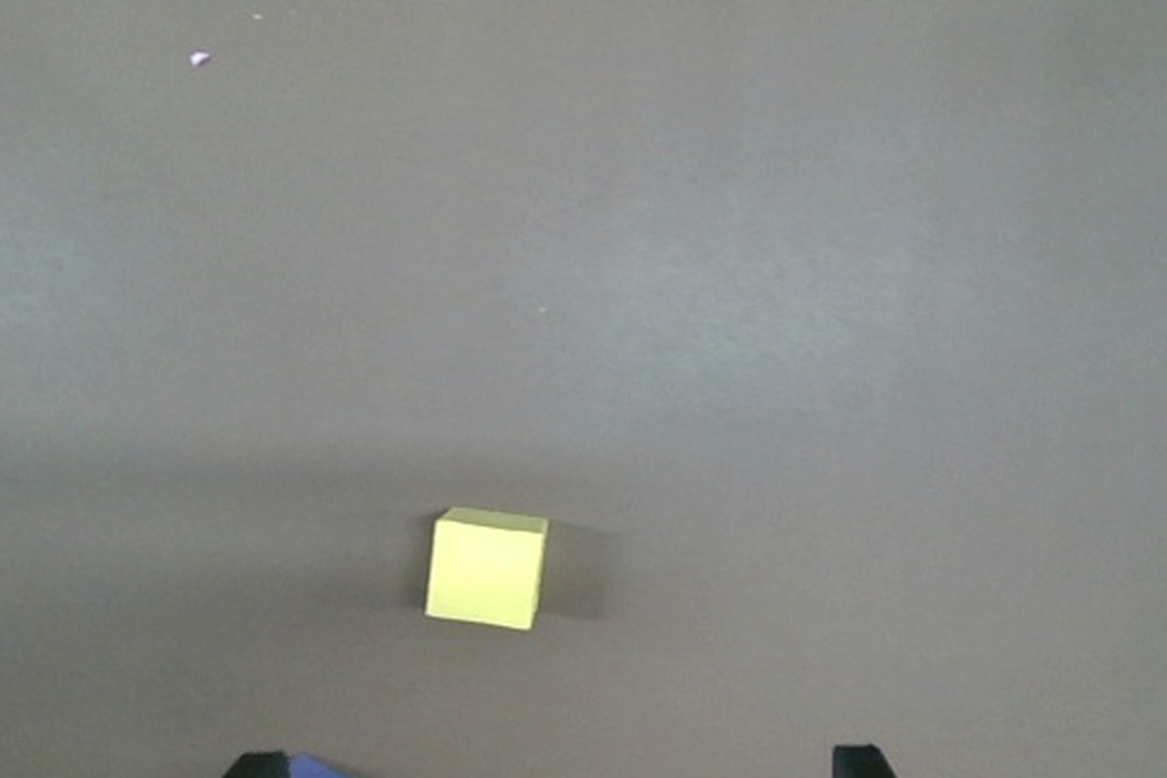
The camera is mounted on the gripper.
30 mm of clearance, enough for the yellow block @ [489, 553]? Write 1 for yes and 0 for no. 0
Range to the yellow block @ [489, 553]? Close to 55.1 cm.
